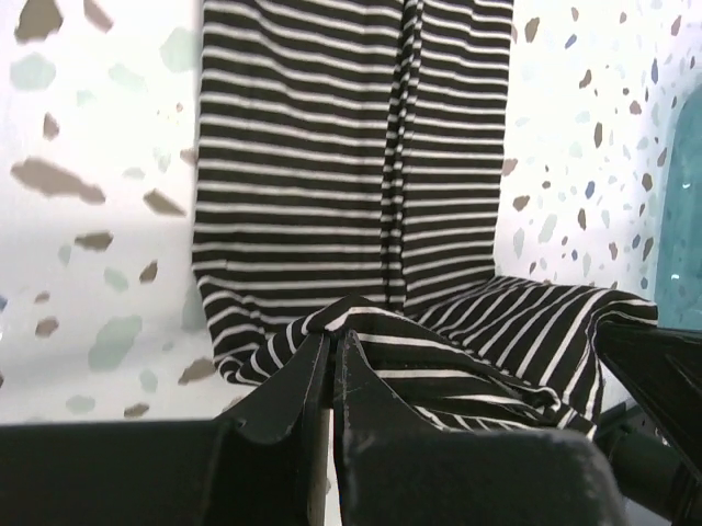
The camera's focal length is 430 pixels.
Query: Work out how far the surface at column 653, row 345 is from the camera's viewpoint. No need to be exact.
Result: Somewhere near 0.20 m.
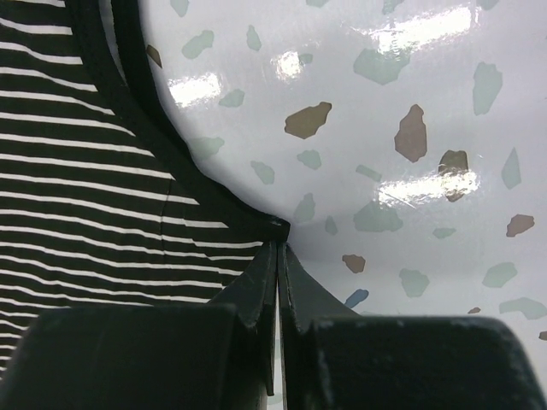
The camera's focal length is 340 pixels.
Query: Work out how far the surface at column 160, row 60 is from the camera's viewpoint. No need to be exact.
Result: Somewhere near 0.13 m.
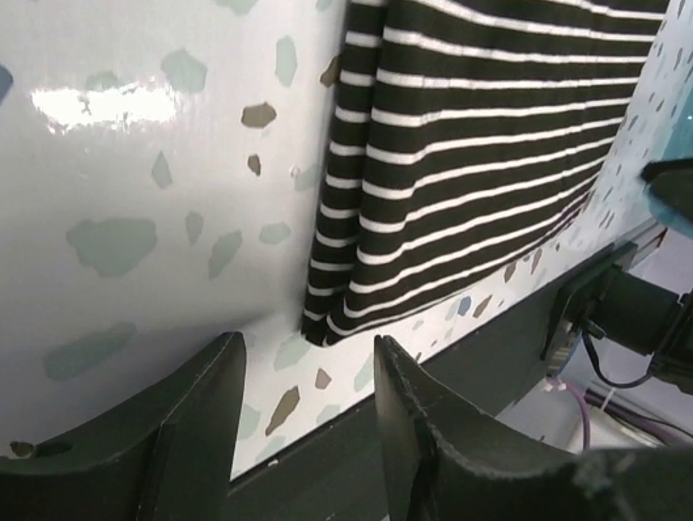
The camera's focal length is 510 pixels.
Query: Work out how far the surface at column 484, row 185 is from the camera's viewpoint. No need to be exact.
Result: Somewhere near 0.19 m.
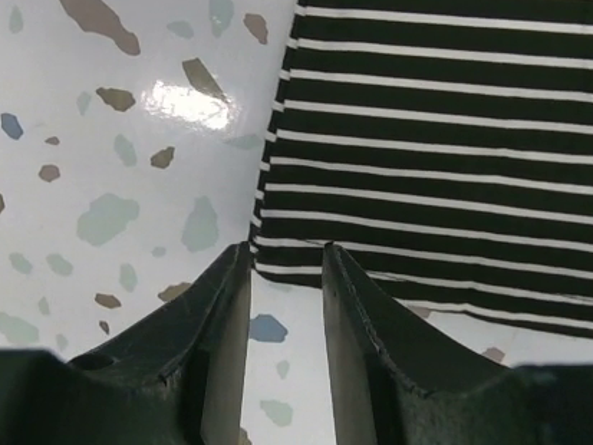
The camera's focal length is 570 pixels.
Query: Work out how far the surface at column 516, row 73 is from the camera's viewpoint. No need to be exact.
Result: Somewhere near 0.17 m.
